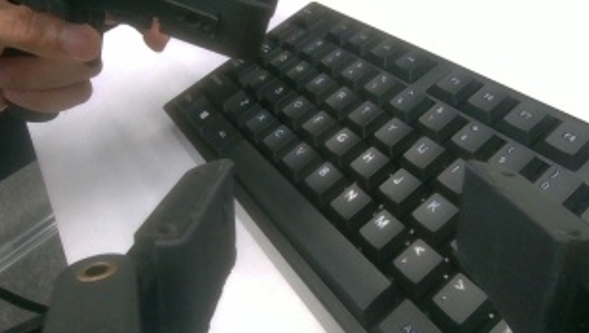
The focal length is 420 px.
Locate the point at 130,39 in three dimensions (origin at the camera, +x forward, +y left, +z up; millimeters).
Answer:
(373, 145, 113)

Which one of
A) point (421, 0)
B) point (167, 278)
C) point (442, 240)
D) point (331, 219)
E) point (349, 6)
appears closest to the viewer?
point (167, 278)

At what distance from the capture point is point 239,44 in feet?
0.542

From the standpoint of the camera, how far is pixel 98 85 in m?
0.339

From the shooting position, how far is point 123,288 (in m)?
0.064

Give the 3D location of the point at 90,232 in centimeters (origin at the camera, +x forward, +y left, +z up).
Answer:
(23.7, 11.4, -3.7)

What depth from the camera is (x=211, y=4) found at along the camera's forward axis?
0.511ft

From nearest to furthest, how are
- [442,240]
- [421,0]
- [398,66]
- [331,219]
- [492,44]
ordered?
[442,240], [331,219], [398,66], [492,44], [421,0]

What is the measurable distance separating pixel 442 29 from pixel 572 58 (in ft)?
0.253

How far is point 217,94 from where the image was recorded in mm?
252

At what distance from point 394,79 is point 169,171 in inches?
5.49

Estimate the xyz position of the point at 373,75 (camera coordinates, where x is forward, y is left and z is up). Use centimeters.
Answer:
(22.1, -4.3, 4.9)

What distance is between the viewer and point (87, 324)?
0.186 ft

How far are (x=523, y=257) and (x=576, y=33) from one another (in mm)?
213

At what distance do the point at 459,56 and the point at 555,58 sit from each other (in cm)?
4.9

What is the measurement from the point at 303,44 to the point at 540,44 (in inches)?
5.37

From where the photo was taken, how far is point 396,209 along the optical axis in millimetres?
166

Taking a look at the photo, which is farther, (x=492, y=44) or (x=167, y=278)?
(x=492, y=44)

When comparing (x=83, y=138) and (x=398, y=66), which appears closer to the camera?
(x=398, y=66)

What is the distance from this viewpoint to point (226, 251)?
0.091 metres

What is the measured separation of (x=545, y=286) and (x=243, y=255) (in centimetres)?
14.8

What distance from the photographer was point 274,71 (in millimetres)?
251
